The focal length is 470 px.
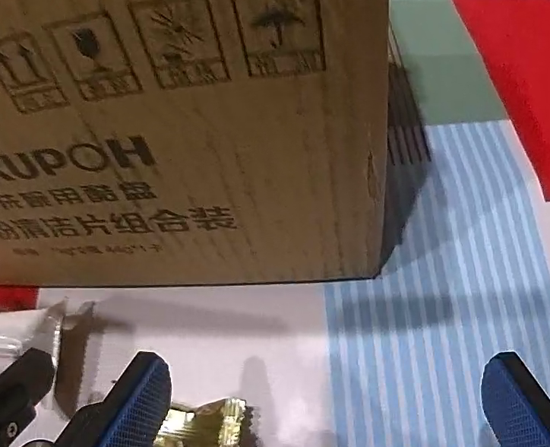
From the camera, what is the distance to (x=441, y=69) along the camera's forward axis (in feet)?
0.822

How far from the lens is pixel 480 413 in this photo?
0.154 m

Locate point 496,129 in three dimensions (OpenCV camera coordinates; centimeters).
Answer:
(11.5, -5.0, 22.2)

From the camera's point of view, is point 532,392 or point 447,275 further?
point 447,275

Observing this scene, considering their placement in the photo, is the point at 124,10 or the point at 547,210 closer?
the point at 124,10

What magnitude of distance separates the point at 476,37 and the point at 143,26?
0.246 metres

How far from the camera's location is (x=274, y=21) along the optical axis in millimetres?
88

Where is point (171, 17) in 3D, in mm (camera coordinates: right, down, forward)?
(-22, -42, 88)

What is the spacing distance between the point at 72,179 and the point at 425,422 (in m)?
0.148

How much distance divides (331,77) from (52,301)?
0.182 meters

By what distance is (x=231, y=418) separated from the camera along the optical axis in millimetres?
165

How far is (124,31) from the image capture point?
0.297ft

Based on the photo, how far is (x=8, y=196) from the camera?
14.4 centimetres

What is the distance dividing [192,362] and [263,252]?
0.058m

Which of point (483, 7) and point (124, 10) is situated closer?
point (124, 10)

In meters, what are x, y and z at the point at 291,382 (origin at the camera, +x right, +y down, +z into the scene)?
(0.006, 0.062, 0.175)

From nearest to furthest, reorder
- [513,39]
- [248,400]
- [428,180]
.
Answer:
[248,400] → [428,180] → [513,39]

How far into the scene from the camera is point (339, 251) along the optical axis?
0.165 m

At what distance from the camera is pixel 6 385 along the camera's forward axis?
131mm

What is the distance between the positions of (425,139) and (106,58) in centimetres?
17.2

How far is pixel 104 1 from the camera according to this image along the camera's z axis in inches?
3.30

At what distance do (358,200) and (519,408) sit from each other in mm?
76

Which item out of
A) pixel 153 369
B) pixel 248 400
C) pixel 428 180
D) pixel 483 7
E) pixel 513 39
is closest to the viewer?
pixel 153 369
